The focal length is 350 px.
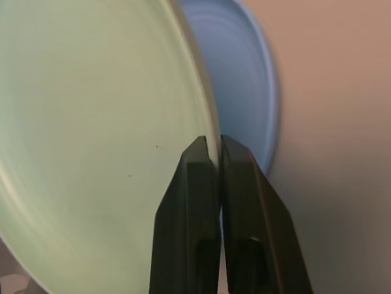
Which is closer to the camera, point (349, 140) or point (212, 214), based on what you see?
point (212, 214)

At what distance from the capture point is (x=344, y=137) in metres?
0.198

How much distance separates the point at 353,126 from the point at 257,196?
12.6 cm

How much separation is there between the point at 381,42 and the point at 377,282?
124mm

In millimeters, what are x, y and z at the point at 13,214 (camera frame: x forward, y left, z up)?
(209, 110, -41)

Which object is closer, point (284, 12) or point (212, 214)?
point (212, 214)

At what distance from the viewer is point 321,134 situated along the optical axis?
0.684ft

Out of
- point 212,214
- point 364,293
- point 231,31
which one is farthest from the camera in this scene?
point 231,31

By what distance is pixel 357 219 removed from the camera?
7.34 inches

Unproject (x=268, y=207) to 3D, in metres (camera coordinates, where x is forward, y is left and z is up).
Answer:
(0.091, -0.019, -0.015)

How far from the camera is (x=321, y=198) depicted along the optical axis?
204 mm

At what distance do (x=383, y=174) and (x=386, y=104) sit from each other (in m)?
0.036

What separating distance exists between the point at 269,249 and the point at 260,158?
154 millimetres

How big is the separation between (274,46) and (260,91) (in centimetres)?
3.2

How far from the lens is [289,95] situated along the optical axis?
223 mm

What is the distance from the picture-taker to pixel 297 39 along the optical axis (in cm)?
22.0

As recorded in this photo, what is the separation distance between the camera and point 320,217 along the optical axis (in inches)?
7.98

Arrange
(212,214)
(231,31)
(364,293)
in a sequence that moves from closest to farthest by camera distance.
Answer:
(212,214)
(364,293)
(231,31)

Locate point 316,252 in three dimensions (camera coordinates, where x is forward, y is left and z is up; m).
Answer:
(0.202, -0.069, -0.060)

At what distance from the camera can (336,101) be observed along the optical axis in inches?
7.93

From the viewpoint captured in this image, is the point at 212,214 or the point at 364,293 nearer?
the point at 212,214

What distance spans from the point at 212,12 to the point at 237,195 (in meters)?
0.196

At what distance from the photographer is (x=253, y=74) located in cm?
23.7
